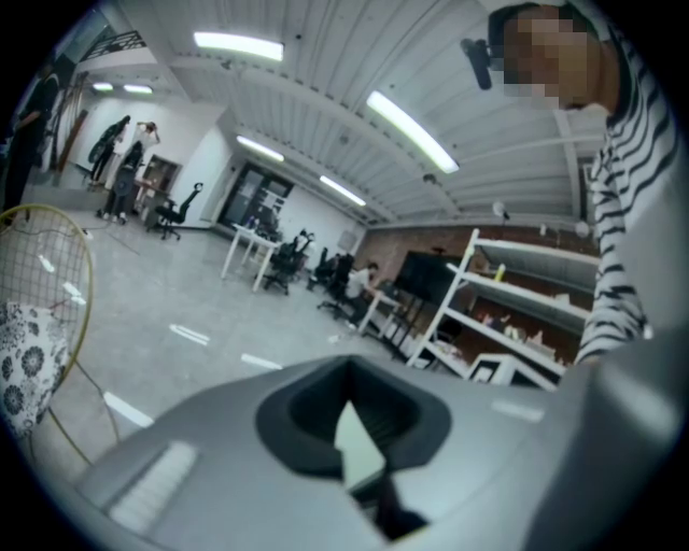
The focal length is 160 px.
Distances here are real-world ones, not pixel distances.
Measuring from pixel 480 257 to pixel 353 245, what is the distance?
157.81 inches

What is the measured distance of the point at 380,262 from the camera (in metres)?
4.06

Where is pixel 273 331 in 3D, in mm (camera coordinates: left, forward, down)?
(723, 1522, 562)

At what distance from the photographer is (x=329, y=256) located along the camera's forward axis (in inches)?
209.45

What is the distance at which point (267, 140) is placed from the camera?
9.314 feet

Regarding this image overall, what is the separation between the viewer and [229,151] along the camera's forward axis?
9.564 feet

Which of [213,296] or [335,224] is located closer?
[213,296]

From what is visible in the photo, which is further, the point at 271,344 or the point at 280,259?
the point at 280,259

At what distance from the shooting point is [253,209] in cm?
449.9

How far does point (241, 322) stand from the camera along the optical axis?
137.2 cm

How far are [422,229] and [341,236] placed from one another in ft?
8.82

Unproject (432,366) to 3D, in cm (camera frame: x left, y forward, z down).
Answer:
(-115.1, 184.7, 119.4)

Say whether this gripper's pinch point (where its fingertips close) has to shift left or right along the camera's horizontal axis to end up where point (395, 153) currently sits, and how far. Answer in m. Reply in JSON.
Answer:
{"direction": "right", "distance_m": 0.698}

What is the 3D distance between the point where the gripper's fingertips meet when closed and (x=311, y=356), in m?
1.56

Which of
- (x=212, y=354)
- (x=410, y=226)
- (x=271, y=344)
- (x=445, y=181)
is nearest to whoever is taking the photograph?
(x=212, y=354)

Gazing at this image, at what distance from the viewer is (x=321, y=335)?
1.96 m

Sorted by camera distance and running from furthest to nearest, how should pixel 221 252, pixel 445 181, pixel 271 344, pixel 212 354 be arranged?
1. pixel 221 252
2. pixel 445 181
3. pixel 271 344
4. pixel 212 354

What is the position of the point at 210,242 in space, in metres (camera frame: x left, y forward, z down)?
(3.051, 3.020, -0.772)

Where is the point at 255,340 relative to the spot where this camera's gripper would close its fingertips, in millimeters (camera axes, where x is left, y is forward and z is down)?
(785, 1142, 502)

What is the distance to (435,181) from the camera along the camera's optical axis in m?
1.74

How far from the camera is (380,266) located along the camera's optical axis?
3.99m

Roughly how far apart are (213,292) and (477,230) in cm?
300.5

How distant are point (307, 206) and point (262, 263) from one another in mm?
2381

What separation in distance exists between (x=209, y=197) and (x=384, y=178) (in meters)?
4.28

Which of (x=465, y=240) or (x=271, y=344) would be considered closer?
(x=271, y=344)

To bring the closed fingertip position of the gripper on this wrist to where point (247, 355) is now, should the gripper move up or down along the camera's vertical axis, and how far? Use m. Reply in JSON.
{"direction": "down", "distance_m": 0.540}

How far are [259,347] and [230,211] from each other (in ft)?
16.35
